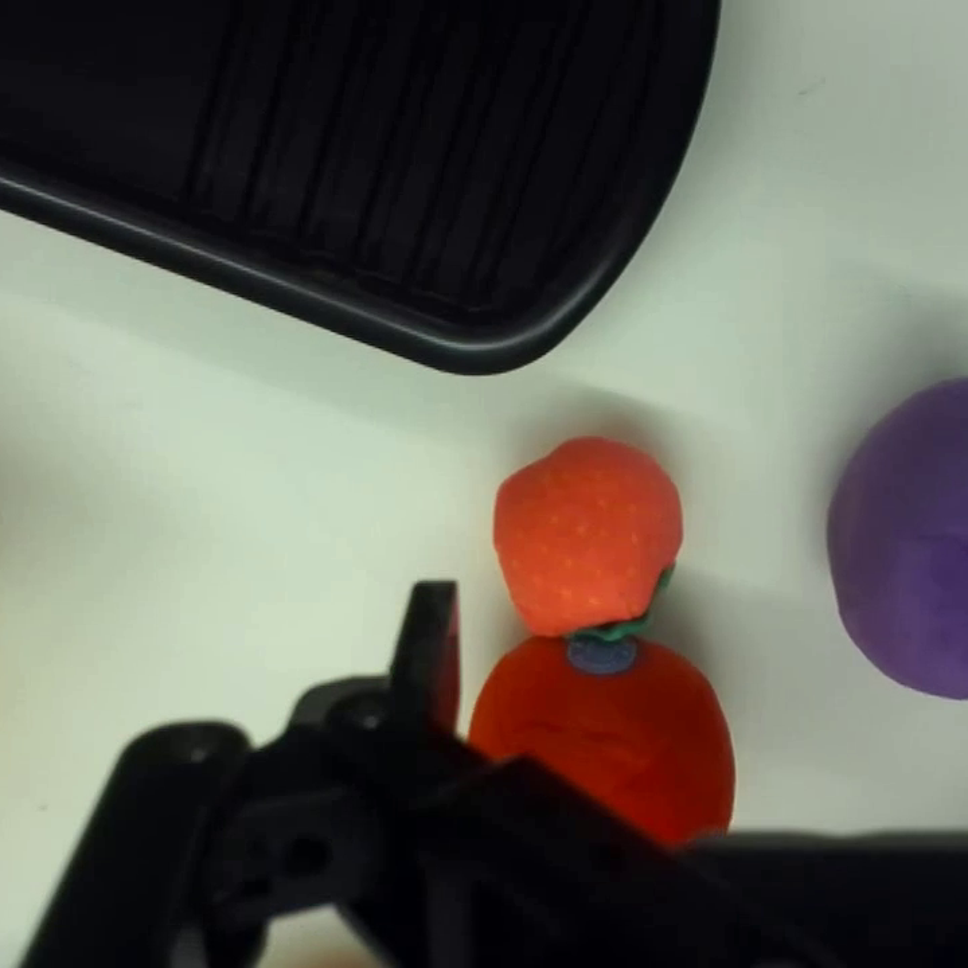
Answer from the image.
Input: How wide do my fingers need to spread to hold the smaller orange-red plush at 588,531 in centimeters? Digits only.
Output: 5.5
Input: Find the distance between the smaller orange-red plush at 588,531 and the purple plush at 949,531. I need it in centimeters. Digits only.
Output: 9.2
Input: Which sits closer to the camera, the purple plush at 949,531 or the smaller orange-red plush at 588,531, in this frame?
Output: purple plush
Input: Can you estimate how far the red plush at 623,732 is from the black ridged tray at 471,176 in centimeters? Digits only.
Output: 16.3
